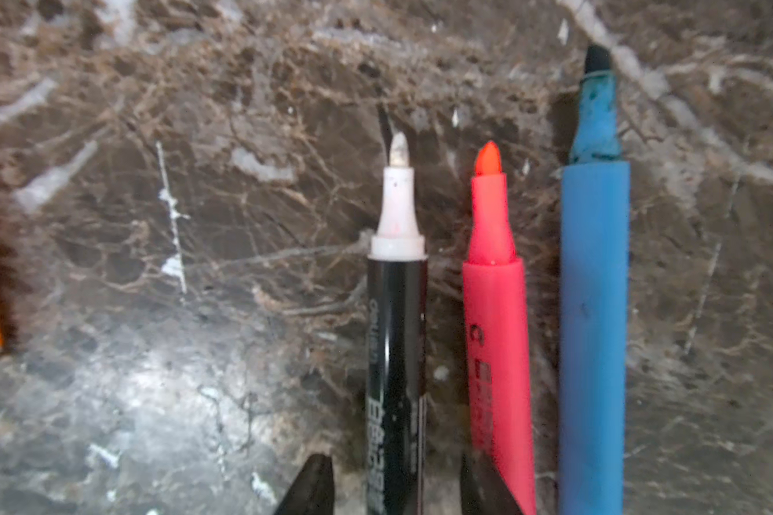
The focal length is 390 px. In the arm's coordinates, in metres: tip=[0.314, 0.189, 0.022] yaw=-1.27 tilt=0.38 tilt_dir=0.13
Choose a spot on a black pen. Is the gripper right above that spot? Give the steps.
Black pen: at (396, 389)
Spot straight below the gripper: (398, 474)
Gap right in the image ≈ -0.001 m
Gap up in the image ≈ 0.023 m
Image right, in the arm's axes = (cos(yaw), sin(yaw)) = (cos(-1.27), sin(-1.27)) = (0.296, -0.955)
Image up, in the arm's axes = (-sin(yaw), cos(yaw)) = (0.955, 0.296)
Move = gap right × image right + gap up × image up = -0.001 × (0.296, -0.955) + 0.023 × (0.955, 0.296) = (0.022, 0.008) m
Target = tip + move = (0.314, 0.189) + (0.022, 0.008) = (0.336, 0.197) m
Length of the move = √(0.022² + 0.008²) = 0.023 m
Lined up (within 0.02 m)? 0.023 ≥ 0.02, so no
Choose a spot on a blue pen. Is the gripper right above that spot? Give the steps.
Blue pen: at (593, 357)
Spot straight below the gripper: (398, 474)
Gap right in the image ≈ 0.047 m
Gap up in the image ≈ 0.027 m
Image right, in the arm's axes = (cos(yaw), sin(yaw)) = (cos(-1.27), sin(-1.27)) = (0.296, -0.955)
Image up, in the arm's axes = (-sin(yaw), cos(yaw)) = (0.955, 0.296)
Move = gap right × image right + gap up × image up = 0.047 × (0.296, -0.955) + 0.027 × (0.955, 0.296) = (0.040, -0.037) m
Target = tip + move = (0.314, 0.189) + (0.040, -0.037) = (0.354, 0.152) m
Length of the move = √(0.040² + (-0.037)²) = 0.054 m
Lined up (within 0.02 m)? 0.054 ≥ 0.02, so no
